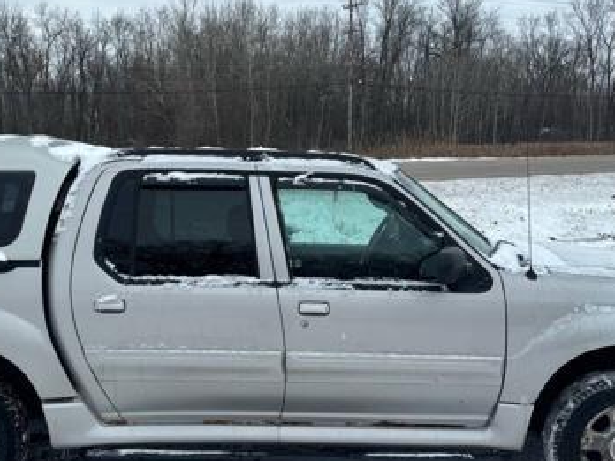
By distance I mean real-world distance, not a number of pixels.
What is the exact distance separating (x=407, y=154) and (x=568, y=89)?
49156 mm

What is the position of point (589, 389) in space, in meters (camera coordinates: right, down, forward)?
(1.44, 0.82, 3.93)

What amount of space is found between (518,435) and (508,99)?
2775 inches

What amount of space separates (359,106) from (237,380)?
5934 cm

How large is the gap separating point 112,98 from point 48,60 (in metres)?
11.5

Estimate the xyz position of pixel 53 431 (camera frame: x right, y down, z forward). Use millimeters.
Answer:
(-1337, 1061, 3856)

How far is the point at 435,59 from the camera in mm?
71797

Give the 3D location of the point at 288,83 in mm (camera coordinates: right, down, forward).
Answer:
(-1442, -11002, 56093)

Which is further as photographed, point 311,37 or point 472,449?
point 311,37

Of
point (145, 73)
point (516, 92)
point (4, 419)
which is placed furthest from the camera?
point (516, 92)

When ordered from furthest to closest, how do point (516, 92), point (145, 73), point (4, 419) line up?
point (516, 92)
point (145, 73)
point (4, 419)

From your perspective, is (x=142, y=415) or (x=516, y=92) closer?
(x=142, y=415)

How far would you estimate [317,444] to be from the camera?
3894 mm

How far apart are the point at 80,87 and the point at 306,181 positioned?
66.0 metres

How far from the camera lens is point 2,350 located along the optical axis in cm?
376

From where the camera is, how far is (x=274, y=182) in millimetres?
4021

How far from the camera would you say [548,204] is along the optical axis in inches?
707

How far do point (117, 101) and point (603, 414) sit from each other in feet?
196

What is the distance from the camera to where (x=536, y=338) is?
390 centimetres

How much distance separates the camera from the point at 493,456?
3939 millimetres

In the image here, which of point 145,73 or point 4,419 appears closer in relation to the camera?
point 4,419

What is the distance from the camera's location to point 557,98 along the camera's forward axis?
78.4m

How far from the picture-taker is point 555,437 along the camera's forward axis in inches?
155
